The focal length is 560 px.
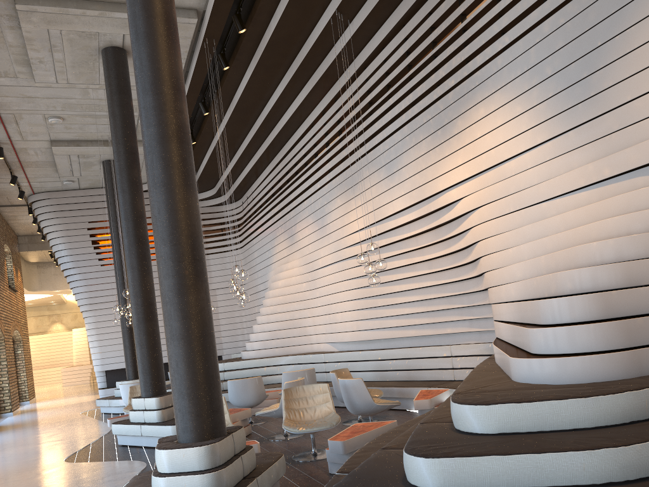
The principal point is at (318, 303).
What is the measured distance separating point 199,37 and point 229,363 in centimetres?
617

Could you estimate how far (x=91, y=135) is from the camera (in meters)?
12.1

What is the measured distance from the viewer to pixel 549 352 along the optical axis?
3.57 meters

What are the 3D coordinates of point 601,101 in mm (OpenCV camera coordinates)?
(2331, -1664, 4600)

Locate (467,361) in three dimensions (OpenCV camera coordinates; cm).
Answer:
(215, 82, 804)

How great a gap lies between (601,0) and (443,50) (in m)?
2.38

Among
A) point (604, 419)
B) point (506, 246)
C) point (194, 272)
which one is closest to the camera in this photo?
point (604, 419)

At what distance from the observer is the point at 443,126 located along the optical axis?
21.9ft

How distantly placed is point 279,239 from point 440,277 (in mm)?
5792

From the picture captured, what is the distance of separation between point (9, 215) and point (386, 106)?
1472 cm

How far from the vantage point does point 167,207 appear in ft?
13.8

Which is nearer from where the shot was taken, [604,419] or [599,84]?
[604,419]

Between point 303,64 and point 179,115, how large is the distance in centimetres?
527

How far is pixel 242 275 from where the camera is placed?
8.27 meters

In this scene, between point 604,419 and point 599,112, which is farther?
point 599,112

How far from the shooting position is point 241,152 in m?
12.8

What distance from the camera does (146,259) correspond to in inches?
330

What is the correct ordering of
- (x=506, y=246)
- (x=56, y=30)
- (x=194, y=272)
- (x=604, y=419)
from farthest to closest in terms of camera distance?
(x=56, y=30)
(x=506, y=246)
(x=194, y=272)
(x=604, y=419)

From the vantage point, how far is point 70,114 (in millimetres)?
10941

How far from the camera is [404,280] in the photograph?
8493 mm

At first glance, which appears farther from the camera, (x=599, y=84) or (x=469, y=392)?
(x=599, y=84)

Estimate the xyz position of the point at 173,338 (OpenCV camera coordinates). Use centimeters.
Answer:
(-108, 26, 418)

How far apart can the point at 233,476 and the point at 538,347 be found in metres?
2.32
